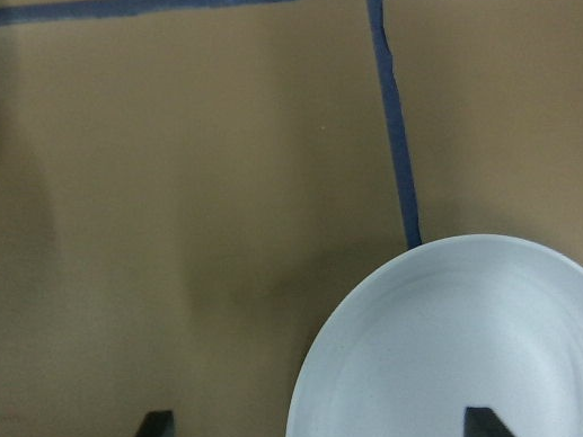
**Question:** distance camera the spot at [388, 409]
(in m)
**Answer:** Approximately 0.270 meters.

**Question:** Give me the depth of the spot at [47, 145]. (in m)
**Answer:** Approximately 0.244 meters.

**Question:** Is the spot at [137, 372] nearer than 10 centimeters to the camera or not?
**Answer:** Nope.

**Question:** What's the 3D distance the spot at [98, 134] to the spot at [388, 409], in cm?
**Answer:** Approximately 20.1 centimeters.

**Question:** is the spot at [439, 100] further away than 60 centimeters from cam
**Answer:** Nope.

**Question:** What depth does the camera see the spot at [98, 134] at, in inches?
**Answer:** Approximately 9.8 inches.

